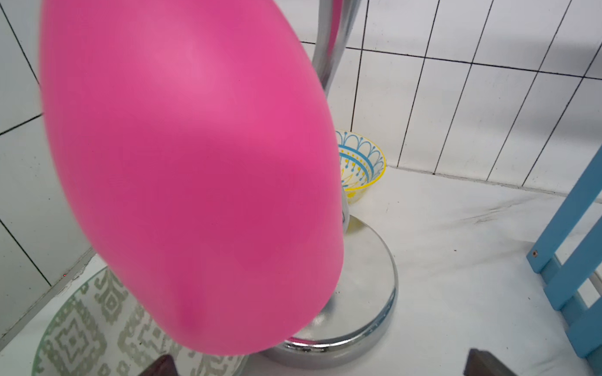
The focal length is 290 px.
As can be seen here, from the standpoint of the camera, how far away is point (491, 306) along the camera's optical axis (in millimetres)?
239

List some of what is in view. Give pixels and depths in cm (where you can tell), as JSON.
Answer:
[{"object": "patterned dish", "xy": [75, 344], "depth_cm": 17.2}, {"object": "pink goblet", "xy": [188, 140]}]

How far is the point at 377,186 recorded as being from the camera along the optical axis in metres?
0.356

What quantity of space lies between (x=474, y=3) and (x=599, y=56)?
0.142 metres

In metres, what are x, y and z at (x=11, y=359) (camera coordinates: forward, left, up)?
(0.205, 0.195, -0.109)

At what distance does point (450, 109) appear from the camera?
0.353 m

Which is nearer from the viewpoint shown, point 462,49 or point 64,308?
point 64,308

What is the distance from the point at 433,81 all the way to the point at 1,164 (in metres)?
0.429

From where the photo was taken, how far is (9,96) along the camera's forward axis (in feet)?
0.862

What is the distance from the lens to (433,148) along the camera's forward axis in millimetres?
382

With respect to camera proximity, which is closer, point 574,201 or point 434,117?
point 574,201

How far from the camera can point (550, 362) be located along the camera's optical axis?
0.674 feet

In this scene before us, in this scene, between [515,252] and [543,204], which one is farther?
[543,204]

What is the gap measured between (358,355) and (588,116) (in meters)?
0.376

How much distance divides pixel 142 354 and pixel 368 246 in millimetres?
186

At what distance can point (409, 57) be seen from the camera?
0.339 meters

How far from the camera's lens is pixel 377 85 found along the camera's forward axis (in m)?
0.363

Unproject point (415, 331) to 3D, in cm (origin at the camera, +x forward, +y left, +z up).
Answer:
(22.1, -9.1, -10.6)
